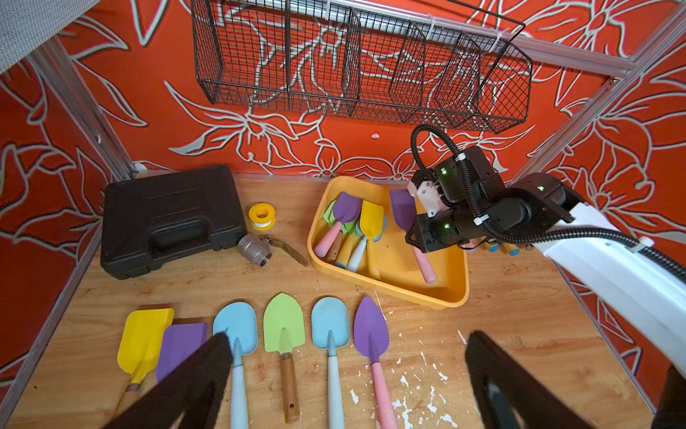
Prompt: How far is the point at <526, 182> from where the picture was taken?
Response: about 31.1 cm

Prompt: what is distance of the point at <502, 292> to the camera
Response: about 59.8 cm

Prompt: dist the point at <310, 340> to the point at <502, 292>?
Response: about 48.0 cm

